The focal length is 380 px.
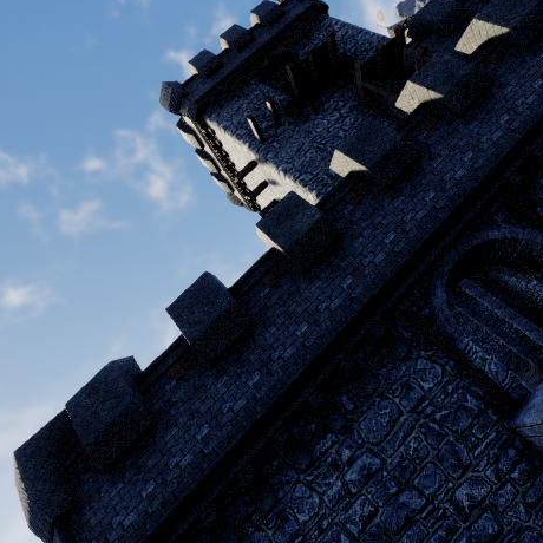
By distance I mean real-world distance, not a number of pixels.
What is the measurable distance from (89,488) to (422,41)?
1854 cm

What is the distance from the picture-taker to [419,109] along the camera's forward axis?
10137 millimetres

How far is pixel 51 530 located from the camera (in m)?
8.74

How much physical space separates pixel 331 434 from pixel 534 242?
620cm

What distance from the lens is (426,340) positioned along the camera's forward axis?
825 cm

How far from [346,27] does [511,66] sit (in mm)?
13339

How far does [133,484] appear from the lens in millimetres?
8581

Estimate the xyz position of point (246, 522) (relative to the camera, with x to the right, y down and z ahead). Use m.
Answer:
(-0.47, 4.89, 8.09)

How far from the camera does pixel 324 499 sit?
25.6ft

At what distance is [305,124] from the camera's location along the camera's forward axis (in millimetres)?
17958

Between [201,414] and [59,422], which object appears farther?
[59,422]

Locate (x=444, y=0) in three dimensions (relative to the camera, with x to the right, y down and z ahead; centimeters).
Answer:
(741, -1160, 1463)

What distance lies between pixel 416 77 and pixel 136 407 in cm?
1098

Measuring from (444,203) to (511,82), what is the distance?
171 inches

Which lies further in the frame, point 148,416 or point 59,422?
point 59,422

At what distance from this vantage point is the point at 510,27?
960cm

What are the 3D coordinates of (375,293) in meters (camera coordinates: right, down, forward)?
(2.36, 0.46, 8.45)

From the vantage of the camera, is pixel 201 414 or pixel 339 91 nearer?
pixel 201 414

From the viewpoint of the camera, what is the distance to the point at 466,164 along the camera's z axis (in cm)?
900

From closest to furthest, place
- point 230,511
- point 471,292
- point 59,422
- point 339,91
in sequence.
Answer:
point 230,511, point 59,422, point 471,292, point 339,91

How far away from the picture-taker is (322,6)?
20999 mm

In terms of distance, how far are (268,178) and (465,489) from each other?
1594 centimetres

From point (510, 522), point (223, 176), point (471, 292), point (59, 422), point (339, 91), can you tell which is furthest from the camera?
point (223, 176)
